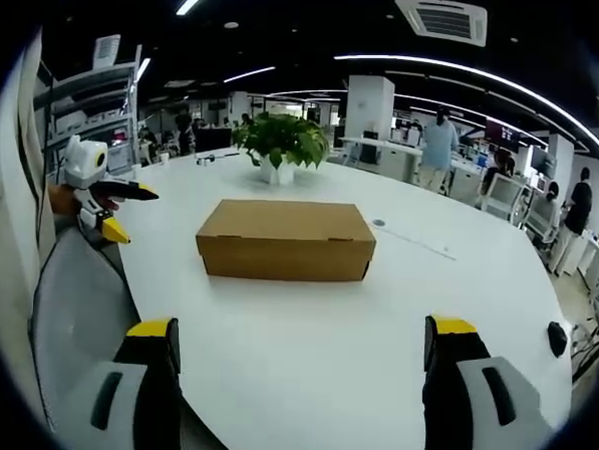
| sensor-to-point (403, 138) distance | 15.4 ft |
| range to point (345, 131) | 17.6 ft |
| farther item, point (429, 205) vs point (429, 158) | point (429, 158) |
